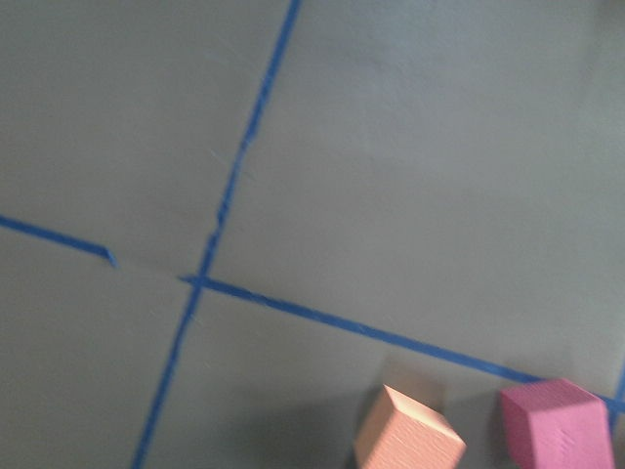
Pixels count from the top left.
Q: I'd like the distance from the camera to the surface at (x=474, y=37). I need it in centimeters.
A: 41.3cm
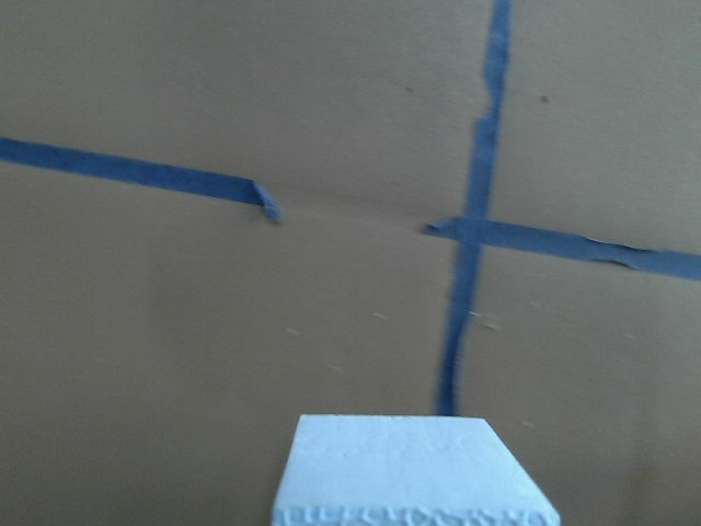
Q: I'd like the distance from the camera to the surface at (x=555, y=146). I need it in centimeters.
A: 20.2cm
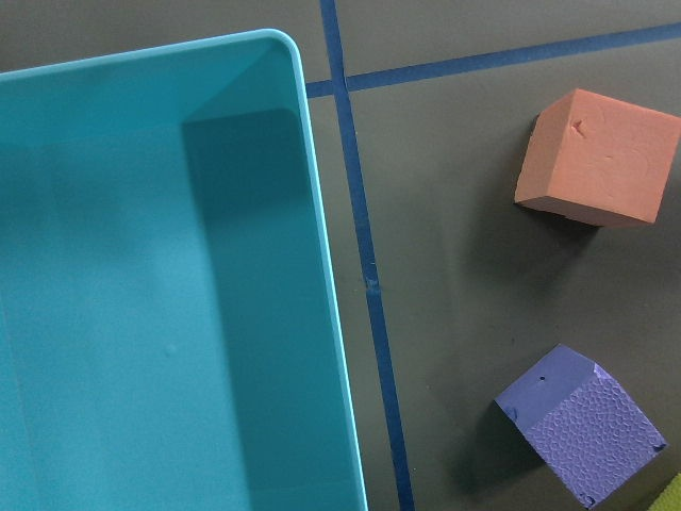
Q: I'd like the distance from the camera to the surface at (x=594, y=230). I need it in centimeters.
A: 33.3cm
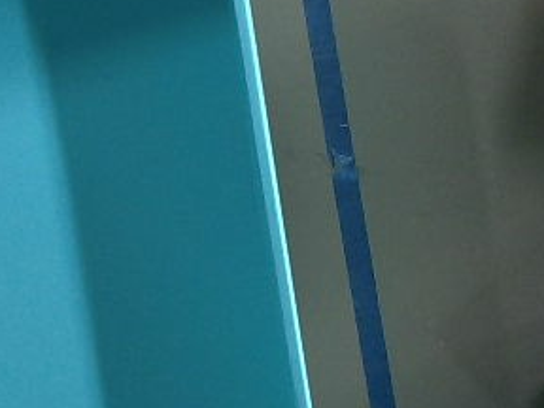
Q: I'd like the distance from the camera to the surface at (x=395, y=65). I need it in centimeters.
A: 33.0cm
